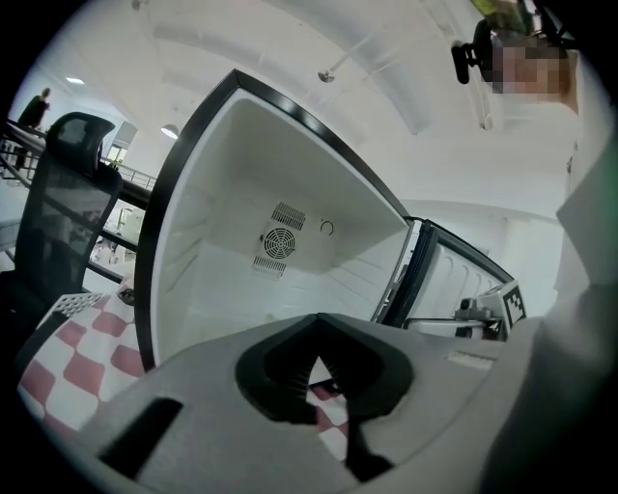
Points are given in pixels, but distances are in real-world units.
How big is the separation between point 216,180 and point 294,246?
0.848 feet

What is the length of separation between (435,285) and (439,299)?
0.040 metres

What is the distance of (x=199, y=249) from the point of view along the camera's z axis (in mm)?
291

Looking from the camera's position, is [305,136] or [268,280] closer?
[305,136]

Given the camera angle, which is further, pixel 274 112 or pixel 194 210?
pixel 194 210

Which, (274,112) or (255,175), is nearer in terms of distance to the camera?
(274,112)

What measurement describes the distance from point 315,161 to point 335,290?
350 mm

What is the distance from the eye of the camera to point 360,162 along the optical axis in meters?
0.194

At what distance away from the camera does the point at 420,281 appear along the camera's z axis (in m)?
0.256

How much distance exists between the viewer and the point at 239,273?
0.358 metres

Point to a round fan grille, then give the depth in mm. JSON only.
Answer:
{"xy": [279, 242], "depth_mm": 389}

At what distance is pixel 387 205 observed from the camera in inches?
9.89

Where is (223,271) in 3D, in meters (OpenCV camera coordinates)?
(-0.224, 0.065, 0.336)

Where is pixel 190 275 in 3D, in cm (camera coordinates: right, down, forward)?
(-27.7, 6.8, 27.6)

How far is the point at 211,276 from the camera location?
32.4 centimetres

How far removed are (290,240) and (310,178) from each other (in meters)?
0.196

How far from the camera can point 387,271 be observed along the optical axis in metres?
0.308

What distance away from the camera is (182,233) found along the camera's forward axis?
0.496 feet
